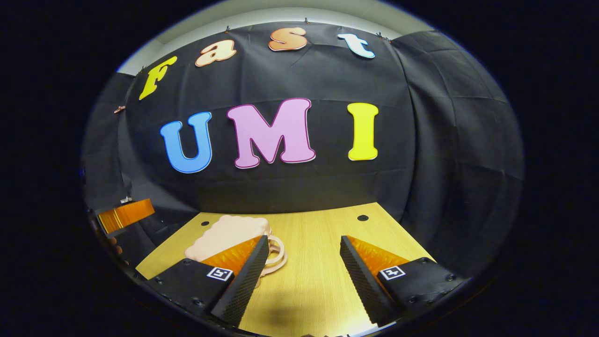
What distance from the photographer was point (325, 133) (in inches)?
24.75

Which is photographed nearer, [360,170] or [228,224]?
[228,224]

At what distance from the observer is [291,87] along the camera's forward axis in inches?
21.63

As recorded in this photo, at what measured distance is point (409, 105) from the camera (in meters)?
0.611

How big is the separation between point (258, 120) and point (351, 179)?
536 mm

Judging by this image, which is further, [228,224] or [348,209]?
[348,209]

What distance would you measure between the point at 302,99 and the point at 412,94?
2.272 feet

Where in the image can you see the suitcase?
(224, 234)

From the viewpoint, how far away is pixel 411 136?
66.9cm

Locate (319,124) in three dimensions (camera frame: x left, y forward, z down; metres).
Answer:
(-0.084, 0.614, -0.238)

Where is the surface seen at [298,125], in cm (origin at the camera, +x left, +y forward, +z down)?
(0.5, 59.8, -22.8)

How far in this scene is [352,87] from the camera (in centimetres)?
57.3

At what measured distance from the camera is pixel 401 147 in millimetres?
685

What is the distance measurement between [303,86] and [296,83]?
3.4 centimetres

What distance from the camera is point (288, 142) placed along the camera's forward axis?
2.022 ft

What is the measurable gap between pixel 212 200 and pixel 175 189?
9.57 inches

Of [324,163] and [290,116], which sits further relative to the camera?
[324,163]

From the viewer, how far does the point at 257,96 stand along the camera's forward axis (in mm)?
541
